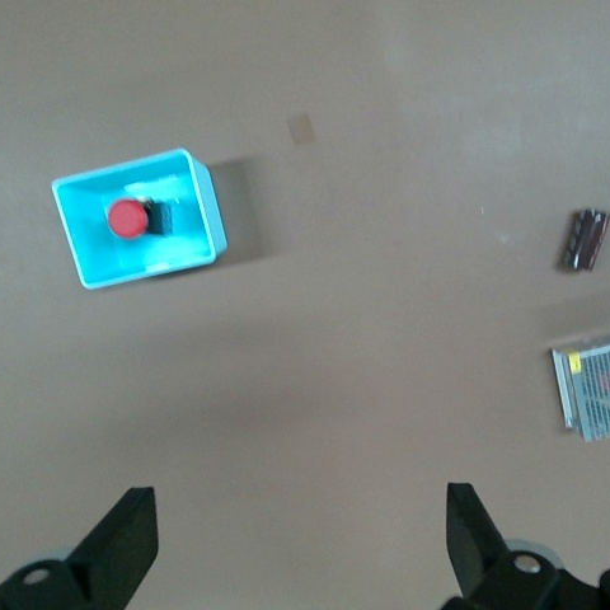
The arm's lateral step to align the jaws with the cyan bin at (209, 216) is 11.7 centimeters left.
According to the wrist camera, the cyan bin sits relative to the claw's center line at 12.7 centimeters up.
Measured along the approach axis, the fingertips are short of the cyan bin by 34.1 centimeters.
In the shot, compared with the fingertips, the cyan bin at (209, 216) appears higher.
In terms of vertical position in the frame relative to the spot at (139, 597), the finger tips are further up.
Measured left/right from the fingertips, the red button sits 19.1 centimeters left.
